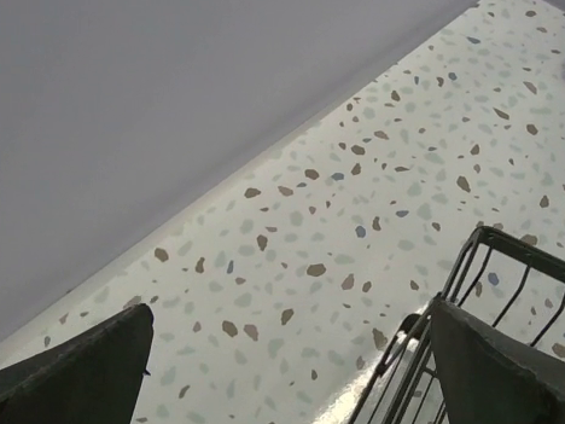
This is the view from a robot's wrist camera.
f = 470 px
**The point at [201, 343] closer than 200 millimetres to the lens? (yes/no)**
No.

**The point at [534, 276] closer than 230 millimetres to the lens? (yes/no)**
No.

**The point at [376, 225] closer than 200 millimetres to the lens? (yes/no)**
No.

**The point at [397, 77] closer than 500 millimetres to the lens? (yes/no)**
No.

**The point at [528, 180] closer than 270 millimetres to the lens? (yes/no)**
No.

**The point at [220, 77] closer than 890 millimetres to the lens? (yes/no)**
Yes.

